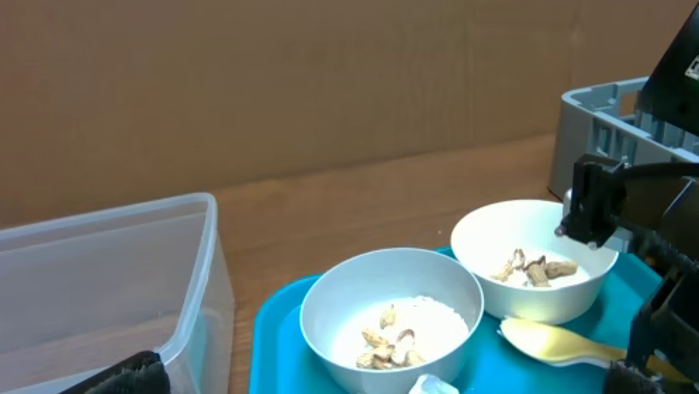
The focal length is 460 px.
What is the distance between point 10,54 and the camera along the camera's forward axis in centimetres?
54.6

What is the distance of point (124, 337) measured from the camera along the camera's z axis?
15.17 inches

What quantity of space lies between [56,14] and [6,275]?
31.1 cm

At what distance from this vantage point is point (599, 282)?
11.45 inches

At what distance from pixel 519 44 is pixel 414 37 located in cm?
13.7

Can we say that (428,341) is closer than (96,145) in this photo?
Yes

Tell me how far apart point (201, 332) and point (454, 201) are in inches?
12.57

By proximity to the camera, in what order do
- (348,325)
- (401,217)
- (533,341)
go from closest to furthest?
(533,341)
(348,325)
(401,217)

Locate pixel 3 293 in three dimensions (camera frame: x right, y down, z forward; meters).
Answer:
(-0.269, 0.076, 0.373)

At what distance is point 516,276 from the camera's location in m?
0.350

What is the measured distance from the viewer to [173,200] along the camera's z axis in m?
0.367

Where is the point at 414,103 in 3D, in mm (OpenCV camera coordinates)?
(85, -122, 598)

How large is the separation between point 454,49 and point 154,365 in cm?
55.2

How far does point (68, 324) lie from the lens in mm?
390

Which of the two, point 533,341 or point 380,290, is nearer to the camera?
point 533,341

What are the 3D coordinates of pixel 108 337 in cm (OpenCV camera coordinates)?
(-19.8, 11.6, 38.8)

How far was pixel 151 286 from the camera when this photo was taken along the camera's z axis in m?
0.388

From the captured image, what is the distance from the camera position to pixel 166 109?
0.583 metres

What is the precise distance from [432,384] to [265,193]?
38.7cm

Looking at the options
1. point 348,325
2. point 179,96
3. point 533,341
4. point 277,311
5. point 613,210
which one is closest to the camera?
point 613,210

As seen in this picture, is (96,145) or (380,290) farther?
(96,145)

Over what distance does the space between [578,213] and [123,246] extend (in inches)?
13.03

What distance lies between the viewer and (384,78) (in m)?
0.580
